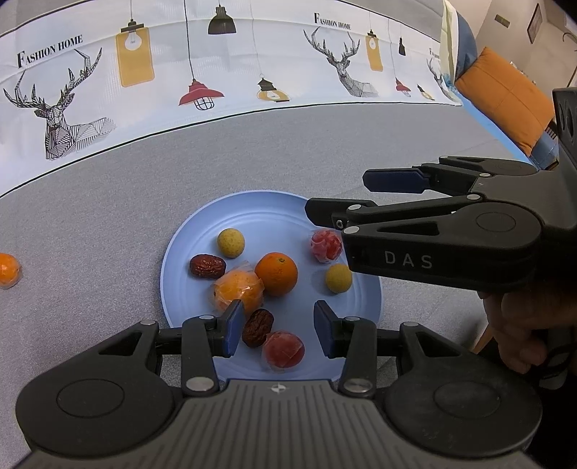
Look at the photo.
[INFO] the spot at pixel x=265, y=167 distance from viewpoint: 13.6 inches.
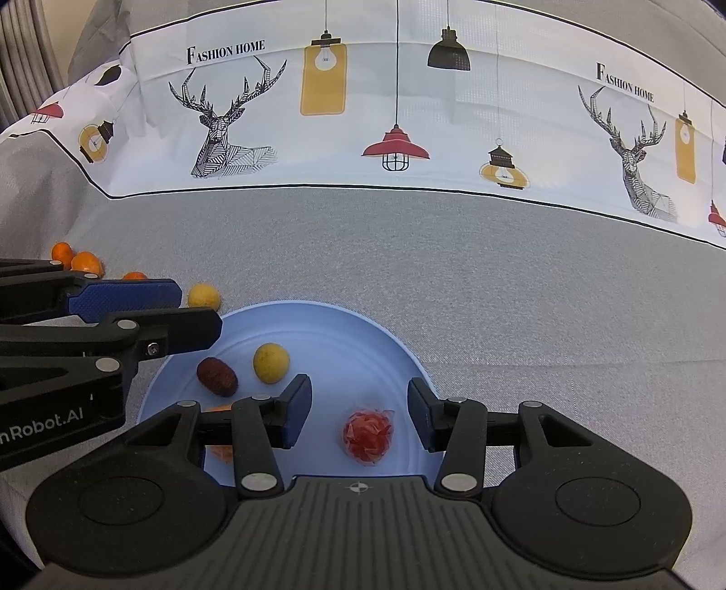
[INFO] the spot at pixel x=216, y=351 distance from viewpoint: 9.3 inches.
